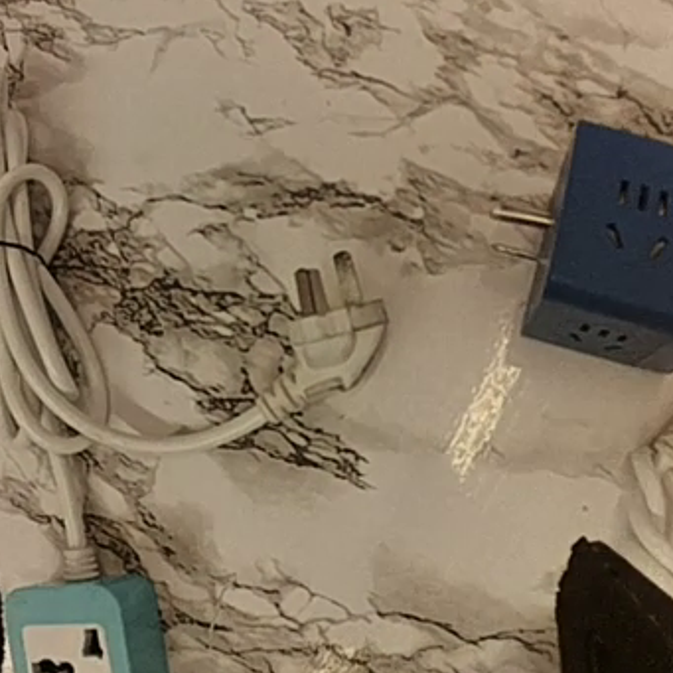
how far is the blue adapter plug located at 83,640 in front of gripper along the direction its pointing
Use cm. 6.5cm.
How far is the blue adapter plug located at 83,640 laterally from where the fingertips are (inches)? Left: 2.5in.
